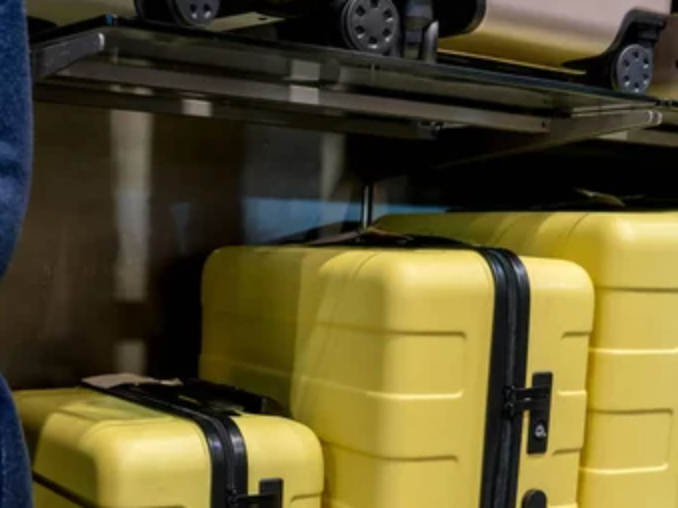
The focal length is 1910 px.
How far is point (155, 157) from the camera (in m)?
2.06
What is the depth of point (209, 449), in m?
1.70
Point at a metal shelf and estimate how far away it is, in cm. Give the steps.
Location: (327, 91)
Opposite edges: (33, 55), (657, 127)
Size in the image = sqrt((657 - 33)**2 + (127 - 55)**2) = 628 px
Physical size ~ 63.2 cm
Distance from the camera = focal length * physical size / size in the image = 1910 * 63.2 / 628 = 192.2 cm
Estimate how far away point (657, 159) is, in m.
2.44
